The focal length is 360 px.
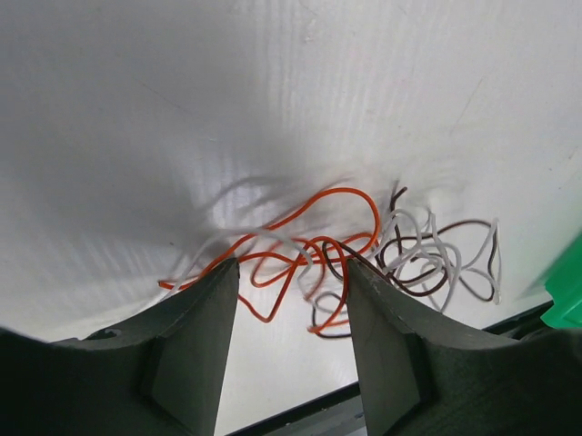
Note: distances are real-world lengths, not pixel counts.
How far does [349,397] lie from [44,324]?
292mm

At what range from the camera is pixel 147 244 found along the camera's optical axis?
0.124 metres

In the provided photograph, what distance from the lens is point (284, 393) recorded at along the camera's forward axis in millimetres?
276

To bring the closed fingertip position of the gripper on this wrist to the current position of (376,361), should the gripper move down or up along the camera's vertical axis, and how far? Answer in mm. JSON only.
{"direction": "down", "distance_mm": 19}

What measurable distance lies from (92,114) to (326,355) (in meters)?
0.214

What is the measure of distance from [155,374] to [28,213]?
2.76 inches

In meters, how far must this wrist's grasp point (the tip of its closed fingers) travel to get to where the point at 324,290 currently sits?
0.046

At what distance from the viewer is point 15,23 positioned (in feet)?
0.237

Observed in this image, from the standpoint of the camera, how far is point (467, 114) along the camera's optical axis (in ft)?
0.436

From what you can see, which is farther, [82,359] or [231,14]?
[231,14]

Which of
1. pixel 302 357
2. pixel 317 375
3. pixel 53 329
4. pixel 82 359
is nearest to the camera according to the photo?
pixel 82 359

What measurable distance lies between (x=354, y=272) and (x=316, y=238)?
0.109ft

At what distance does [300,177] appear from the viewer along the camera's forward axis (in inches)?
4.89

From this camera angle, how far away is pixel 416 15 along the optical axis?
100mm

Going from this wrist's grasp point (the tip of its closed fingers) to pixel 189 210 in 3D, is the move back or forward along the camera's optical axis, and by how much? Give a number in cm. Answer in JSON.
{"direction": "back", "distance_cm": 3.1}

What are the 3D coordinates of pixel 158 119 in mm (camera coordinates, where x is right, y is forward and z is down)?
(-36, 96, -28)

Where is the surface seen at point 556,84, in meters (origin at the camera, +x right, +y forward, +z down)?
(0.104, 0.140, -0.055)

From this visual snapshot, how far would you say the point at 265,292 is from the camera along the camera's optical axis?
16.9 centimetres

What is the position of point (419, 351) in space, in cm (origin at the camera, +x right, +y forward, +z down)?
(2.2, 6.2, 2.2)

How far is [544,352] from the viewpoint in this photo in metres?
0.036

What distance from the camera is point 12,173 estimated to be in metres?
0.092

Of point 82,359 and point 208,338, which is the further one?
point 208,338

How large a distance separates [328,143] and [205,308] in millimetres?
64

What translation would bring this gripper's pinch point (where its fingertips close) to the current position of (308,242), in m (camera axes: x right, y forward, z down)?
(0.008, 0.007, -0.009)

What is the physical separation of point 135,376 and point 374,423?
0.069 meters

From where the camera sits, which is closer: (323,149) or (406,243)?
(323,149)

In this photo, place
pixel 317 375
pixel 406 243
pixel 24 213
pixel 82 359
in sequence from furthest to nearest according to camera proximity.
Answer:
1. pixel 317 375
2. pixel 406 243
3. pixel 24 213
4. pixel 82 359
